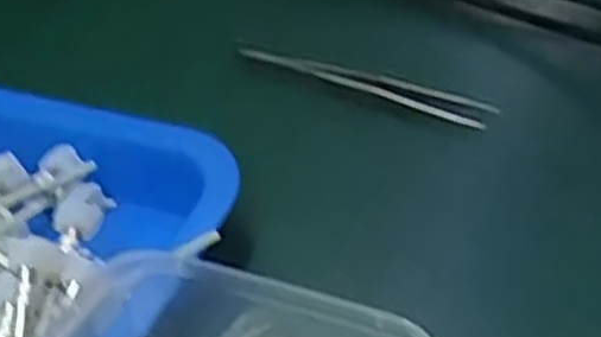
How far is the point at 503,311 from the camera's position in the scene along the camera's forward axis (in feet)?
1.848

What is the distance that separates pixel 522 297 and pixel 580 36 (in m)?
0.183

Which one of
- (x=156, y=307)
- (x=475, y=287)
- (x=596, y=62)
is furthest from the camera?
(x=475, y=287)

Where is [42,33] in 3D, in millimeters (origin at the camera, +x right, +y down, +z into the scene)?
(-164, -86, 617)

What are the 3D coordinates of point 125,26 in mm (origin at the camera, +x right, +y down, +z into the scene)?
(-106, -86, 585)

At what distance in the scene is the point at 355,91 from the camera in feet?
1.429

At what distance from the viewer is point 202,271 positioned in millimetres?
291

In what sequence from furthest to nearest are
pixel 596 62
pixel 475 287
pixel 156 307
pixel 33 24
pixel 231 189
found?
pixel 33 24 → pixel 475 287 → pixel 596 62 → pixel 231 189 → pixel 156 307

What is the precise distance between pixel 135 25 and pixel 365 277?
20.8 cm

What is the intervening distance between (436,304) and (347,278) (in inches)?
2.31

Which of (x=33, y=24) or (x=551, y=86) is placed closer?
(x=551, y=86)

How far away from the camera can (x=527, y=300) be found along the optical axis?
0.551 metres

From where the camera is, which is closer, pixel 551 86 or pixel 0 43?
pixel 551 86

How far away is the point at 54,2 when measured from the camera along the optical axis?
23.69 inches

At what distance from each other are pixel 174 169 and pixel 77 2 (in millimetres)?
255

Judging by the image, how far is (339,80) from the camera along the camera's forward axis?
0.439 m

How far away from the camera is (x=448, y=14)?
47.5 centimetres

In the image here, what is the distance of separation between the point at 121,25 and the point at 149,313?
0.985ft

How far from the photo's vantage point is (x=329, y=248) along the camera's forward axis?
1.944 ft

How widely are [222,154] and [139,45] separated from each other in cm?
23.7

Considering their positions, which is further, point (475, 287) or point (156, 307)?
point (475, 287)

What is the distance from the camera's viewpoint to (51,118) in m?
0.411

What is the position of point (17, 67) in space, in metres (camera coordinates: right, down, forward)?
(-0.186, -0.066, 0.637)
